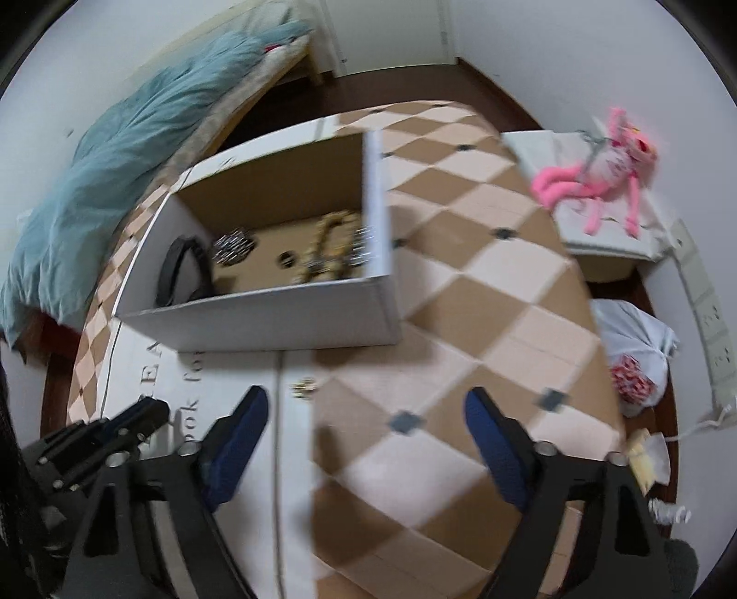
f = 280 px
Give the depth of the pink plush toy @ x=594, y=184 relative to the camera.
about 45.1 cm
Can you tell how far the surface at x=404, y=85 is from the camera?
about 130.8 cm
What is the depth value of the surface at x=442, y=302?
about 16.8 cm
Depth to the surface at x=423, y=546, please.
about 10.8 cm
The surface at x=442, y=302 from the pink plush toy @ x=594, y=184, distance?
about 63.6 cm
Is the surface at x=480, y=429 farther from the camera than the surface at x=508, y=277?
nope
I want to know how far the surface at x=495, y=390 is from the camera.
about 13.8 cm
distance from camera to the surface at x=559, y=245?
about 16.6 cm
